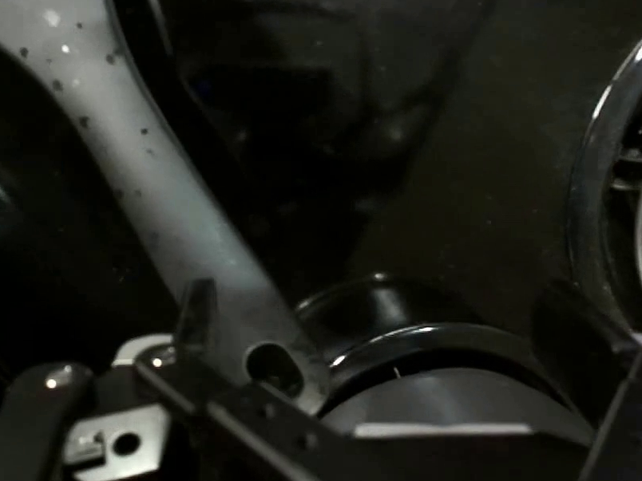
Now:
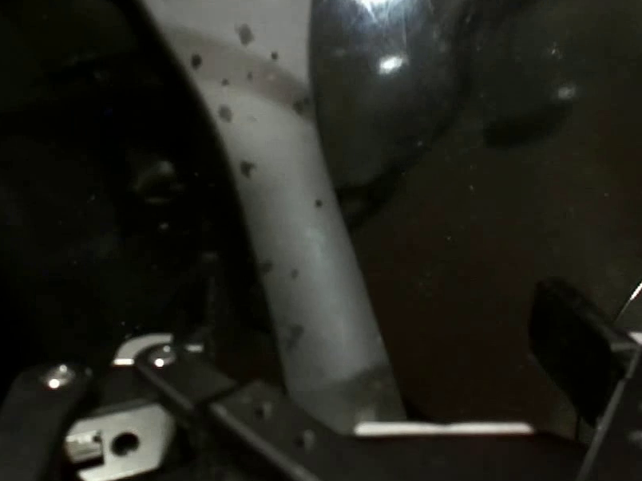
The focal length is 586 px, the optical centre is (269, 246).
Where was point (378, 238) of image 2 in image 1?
[305, 141]
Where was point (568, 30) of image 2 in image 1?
out of view
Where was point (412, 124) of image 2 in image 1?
[302, 29]
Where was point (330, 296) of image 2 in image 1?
[174, 204]
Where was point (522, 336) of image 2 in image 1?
[479, 194]
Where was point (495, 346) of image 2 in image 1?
[453, 211]
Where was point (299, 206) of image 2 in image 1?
[130, 140]
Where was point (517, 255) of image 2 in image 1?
[448, 120]
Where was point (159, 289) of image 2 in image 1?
[130, 236]
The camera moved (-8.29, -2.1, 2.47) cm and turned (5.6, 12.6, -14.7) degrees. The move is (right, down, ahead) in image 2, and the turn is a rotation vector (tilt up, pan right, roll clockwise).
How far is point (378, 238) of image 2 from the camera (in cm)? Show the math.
In image 1: (305, 141)
Lens distortion: small
Corrected for the turn = (305, 141) rotated by (-5.6, -12.6, 14.7) degrees = (195, 194)
Disparity in x = 195 - 378 = -183 px
Pixels from centre = 195 - 269 = -74 px
Depth = (focal length * move right - pixels from centre * move ahead) / disparity = (586 * (-8.29) - (-74) * 2.47) / (-183) = (-4857.94 - (-182.78)) / (-183) = -4675.16 / (-183) = 25.5 cm
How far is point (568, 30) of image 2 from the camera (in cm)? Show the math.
In image 1: out of view, so can't triangulate
Depth ~ 25.0 cm
